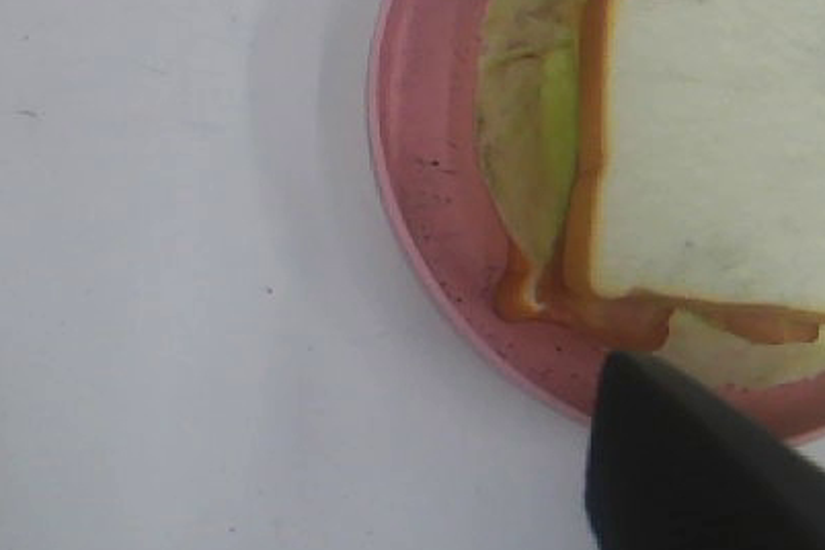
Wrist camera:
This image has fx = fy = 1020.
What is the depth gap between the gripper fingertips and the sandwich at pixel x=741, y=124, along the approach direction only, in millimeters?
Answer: 187mm
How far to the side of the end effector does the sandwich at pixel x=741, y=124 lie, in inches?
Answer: 5.4in right
